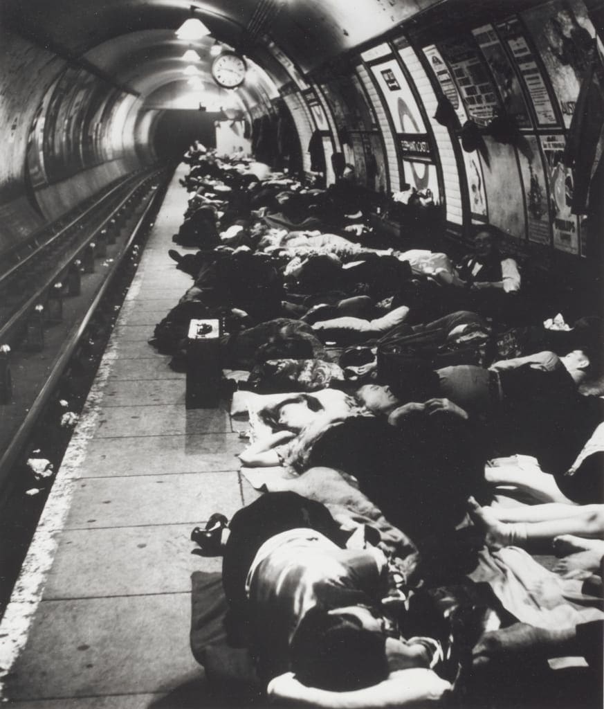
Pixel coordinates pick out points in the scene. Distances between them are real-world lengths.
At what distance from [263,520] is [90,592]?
2.91ft

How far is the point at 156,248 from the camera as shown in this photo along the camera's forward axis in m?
14.3

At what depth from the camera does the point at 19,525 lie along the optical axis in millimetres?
4543

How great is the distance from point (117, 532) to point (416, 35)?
6638 mm

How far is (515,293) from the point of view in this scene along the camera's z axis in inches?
265

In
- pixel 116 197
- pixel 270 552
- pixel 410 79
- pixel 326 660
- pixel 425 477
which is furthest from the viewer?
pixel 116 197

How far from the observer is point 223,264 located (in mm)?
8305

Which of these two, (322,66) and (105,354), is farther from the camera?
(322,66)

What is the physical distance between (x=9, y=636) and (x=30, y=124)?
1615cm

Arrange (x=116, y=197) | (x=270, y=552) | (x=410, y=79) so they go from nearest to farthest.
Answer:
(x=270, y=552)
(x=410, y=79)
(x=116, y=197)

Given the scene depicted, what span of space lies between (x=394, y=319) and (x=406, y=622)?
12.9 feet

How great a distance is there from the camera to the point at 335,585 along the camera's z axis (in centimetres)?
281

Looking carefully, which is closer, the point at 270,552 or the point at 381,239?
the point at 270,552

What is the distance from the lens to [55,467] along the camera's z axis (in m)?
5.39

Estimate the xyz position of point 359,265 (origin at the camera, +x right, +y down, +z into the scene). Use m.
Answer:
(0.60, -0.92, 8.17)

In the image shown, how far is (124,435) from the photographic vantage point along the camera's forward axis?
18.0ft

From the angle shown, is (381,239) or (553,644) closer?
(553,644)

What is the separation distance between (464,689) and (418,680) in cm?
15

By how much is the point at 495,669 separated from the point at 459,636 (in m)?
0.22

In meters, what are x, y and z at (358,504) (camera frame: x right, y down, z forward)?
(0.28, 0.74, 3.89)

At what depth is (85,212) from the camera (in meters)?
20.8

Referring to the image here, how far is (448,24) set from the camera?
7.54 meters

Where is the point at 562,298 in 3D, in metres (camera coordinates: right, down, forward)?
(2.13, -0.46, 6.43)
